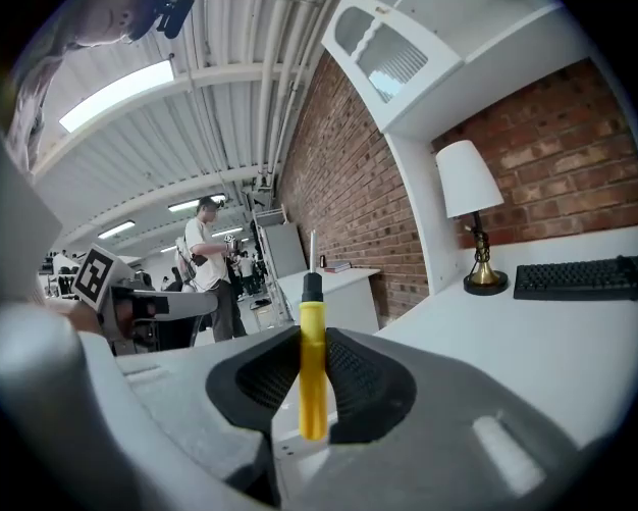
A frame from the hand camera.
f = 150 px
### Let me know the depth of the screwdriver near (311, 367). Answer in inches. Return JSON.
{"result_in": 3.8}

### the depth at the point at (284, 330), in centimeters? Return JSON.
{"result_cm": 9.7}

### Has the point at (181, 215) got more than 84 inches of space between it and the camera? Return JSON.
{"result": true}

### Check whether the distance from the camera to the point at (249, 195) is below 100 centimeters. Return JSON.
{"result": false}

